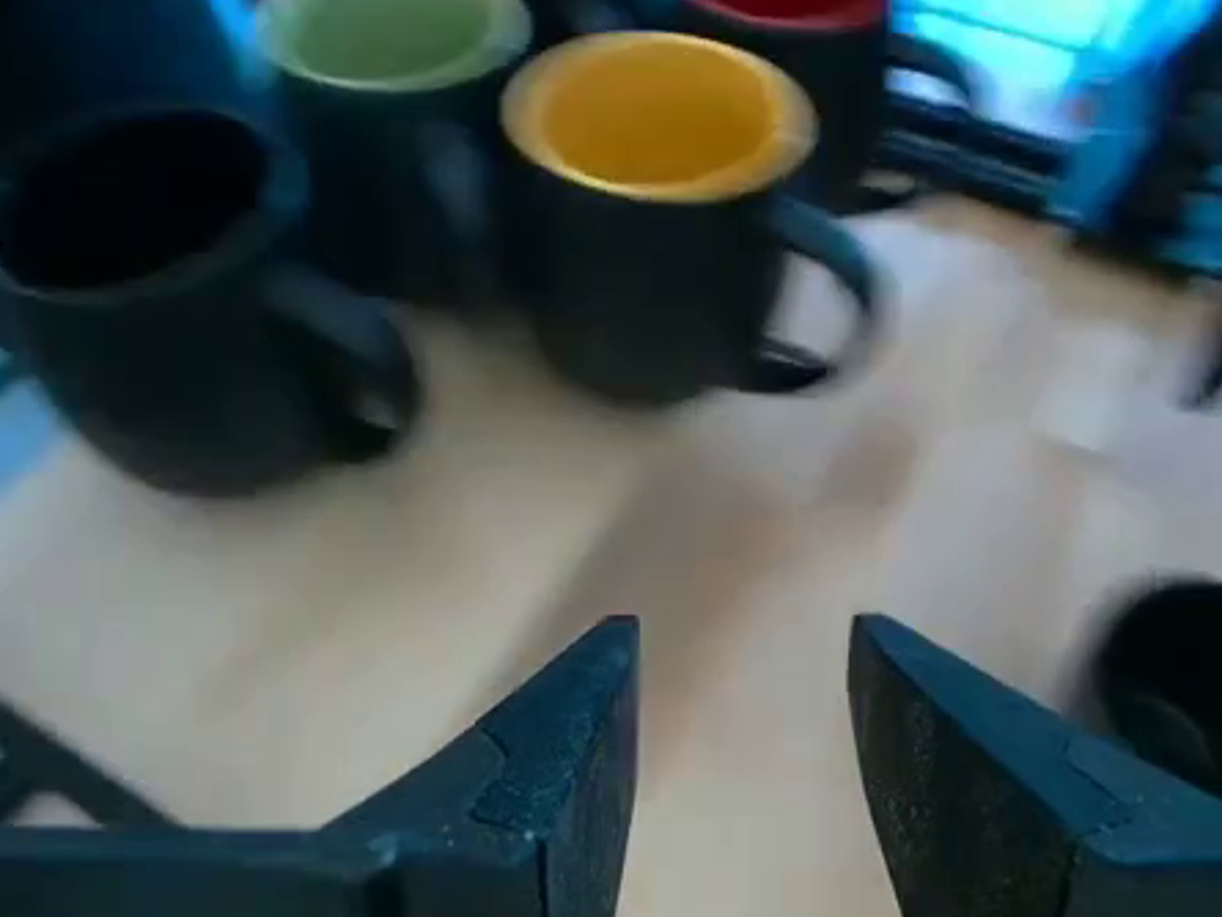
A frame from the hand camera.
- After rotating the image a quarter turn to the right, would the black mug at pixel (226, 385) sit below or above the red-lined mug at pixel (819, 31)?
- above
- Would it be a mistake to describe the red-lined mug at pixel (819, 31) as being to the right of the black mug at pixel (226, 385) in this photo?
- no
